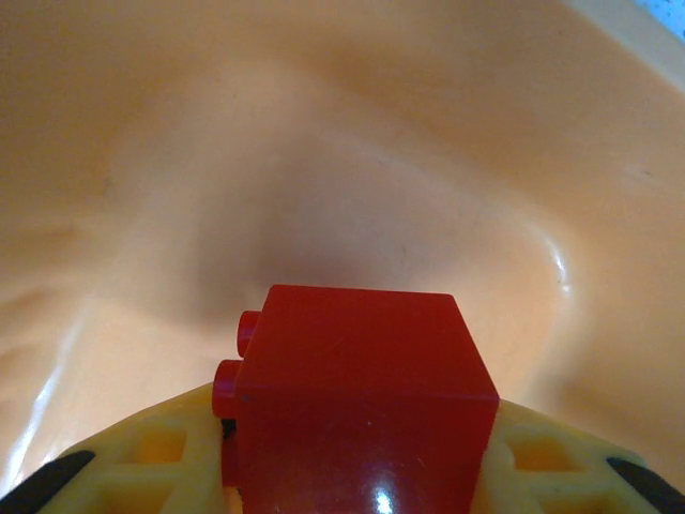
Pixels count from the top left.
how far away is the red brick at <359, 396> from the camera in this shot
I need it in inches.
2.5 inches
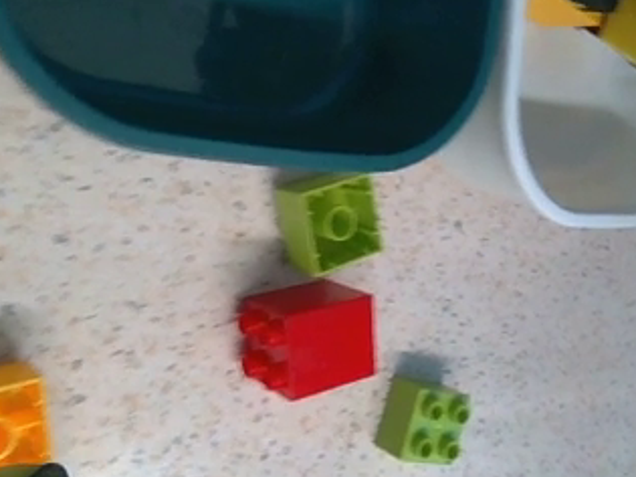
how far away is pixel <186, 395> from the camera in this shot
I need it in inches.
11.5 inches
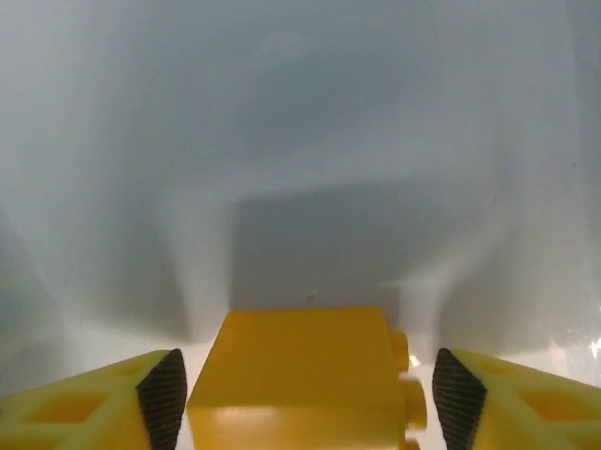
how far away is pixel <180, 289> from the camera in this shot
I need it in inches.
3.8 inches
